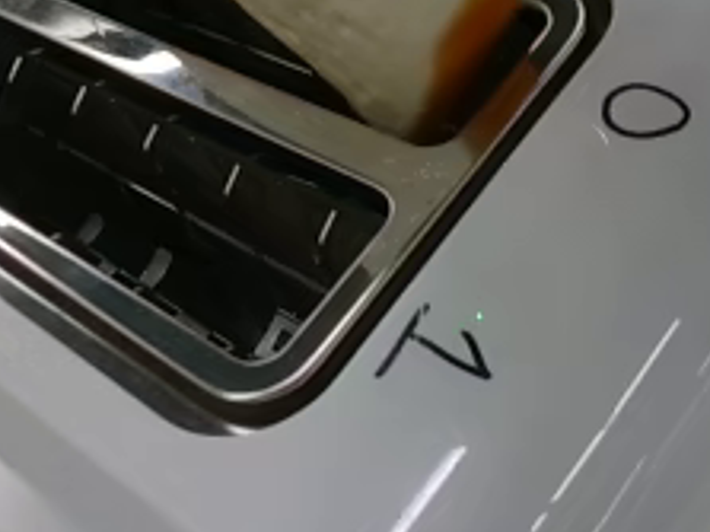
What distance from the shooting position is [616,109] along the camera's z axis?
0.528 feet

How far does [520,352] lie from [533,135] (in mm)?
40

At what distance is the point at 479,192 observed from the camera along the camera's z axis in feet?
0.525

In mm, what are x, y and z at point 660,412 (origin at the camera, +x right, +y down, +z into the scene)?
(43, 20, 139)

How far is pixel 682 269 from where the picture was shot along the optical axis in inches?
5.73

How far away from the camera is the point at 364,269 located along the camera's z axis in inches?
6.17

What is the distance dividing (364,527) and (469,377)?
26 millimetres

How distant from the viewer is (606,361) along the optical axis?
0.462ft

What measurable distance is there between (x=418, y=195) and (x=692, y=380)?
0.051 m

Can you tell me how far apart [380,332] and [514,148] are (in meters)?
0.041

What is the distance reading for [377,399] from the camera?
14.4 centimetres

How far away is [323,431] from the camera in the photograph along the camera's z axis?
0.470 feet

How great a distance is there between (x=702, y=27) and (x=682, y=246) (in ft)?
0.142

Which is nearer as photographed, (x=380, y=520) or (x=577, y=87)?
(x=380, y=520)

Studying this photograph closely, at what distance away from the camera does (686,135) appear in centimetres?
15.5

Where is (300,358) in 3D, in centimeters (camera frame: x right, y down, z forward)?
(-0.8, 1.4, 15.0)

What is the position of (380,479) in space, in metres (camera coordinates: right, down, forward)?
(0.004, 0.030, 0.138)

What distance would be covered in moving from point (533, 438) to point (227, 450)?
4.5 cm

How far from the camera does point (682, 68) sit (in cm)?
16.2

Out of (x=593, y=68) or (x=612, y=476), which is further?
(x=593, y=68)
